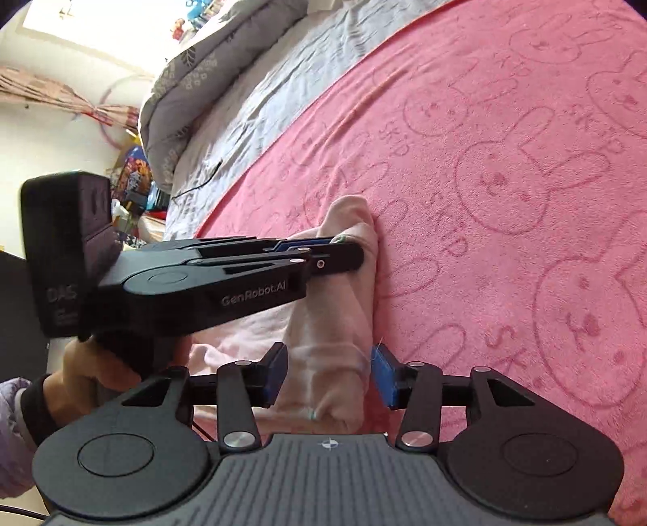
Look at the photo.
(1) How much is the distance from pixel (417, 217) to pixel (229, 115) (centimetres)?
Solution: 64.1 centimetres
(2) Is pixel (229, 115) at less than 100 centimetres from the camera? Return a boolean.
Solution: true
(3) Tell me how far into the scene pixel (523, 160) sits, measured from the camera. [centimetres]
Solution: 16.1 centimetres
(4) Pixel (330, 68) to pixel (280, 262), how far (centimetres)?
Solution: 40.7 centimetres
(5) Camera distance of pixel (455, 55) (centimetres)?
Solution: 22.5 centimetres
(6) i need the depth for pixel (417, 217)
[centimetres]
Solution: 21.0 centimetres
